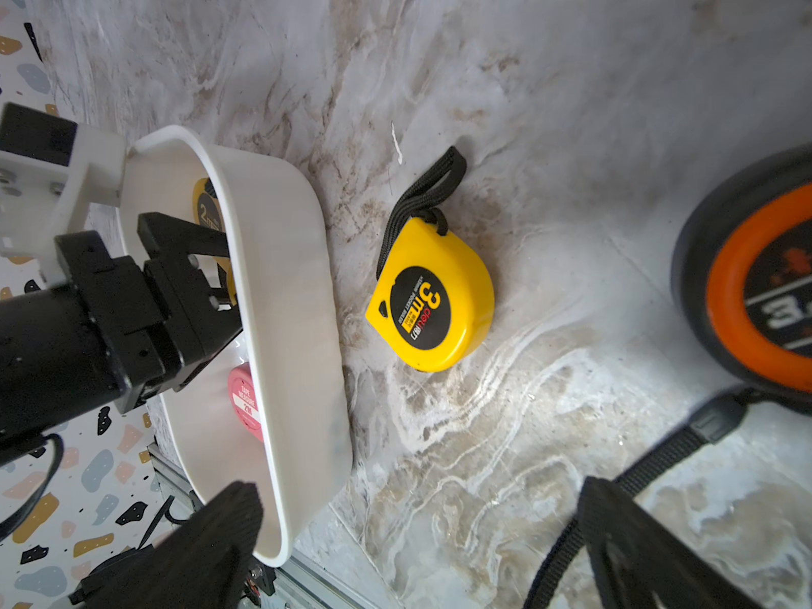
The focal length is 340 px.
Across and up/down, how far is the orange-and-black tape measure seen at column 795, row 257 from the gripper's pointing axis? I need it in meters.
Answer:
right 0.08 meters / up 0.06 meters
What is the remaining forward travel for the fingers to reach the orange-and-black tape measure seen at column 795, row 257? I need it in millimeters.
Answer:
7 millimeters
